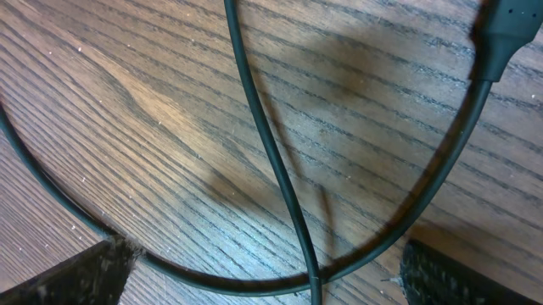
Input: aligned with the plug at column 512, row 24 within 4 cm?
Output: no
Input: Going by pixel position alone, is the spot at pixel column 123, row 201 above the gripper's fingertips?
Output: yes
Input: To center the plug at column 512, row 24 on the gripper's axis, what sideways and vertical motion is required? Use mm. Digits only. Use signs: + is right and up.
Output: (65, 71)
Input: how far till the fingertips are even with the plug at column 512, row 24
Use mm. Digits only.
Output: 10
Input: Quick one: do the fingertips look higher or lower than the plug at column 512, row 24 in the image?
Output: lower
